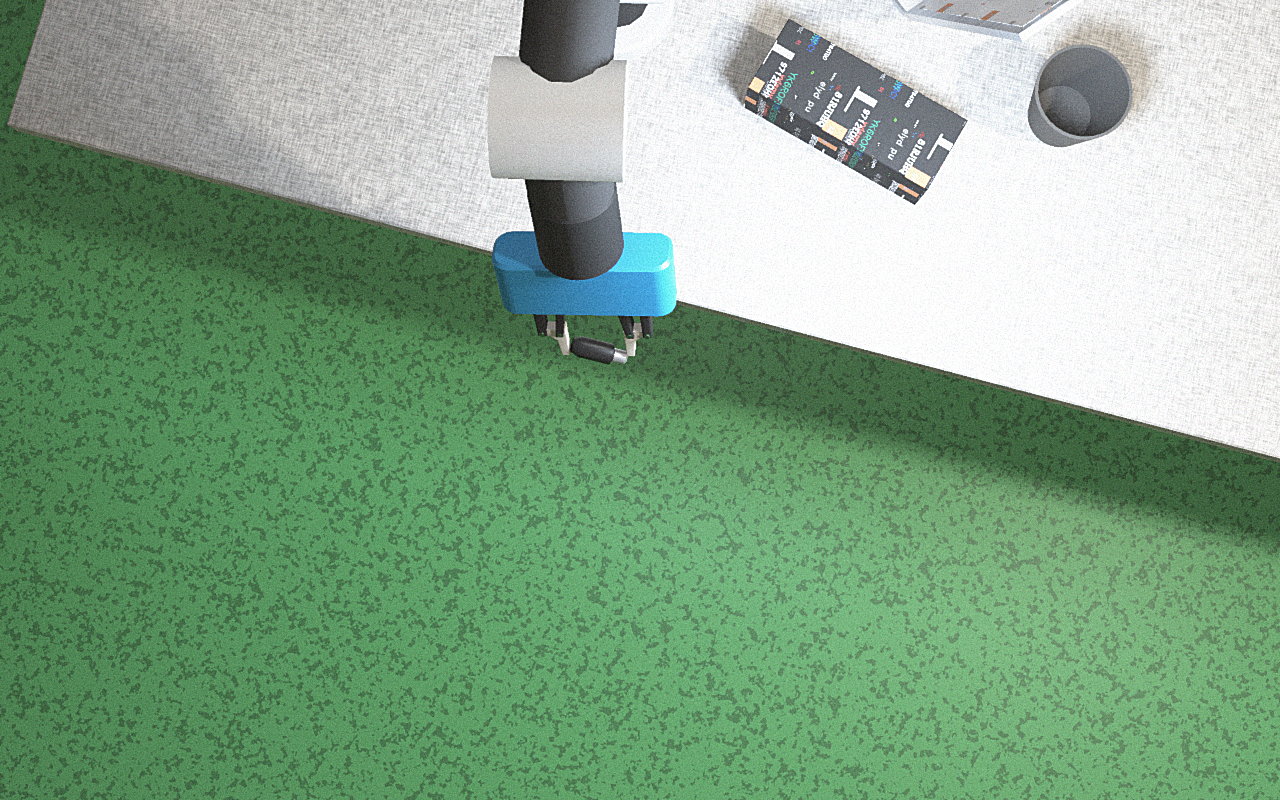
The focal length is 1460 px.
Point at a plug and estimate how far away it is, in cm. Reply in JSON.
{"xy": [597, 351], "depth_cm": 125.9}
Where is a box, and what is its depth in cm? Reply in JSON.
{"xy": [853, 112], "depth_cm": 133.6}
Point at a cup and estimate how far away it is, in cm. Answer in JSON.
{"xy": [1079, 96], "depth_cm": 140.0}
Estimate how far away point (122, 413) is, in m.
2.269
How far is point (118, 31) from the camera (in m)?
1.410
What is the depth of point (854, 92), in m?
1.338
